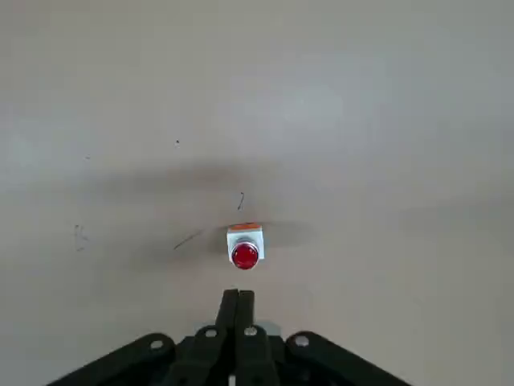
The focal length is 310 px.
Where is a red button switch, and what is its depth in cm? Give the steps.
Location: (245, 255)
Edges: (239, 268), (251, 244)
Apparent span = sqrt((251 - 239)**2 + (268 - 244)**2) = 27 px
Actual span ~ 2.5 cm
Depth = focal length * actual span / apparent span = 310 * 2.5 / 27 = 28.7 cm
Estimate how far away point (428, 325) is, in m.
0.382
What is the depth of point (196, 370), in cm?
8.2
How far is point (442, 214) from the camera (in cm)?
35.9
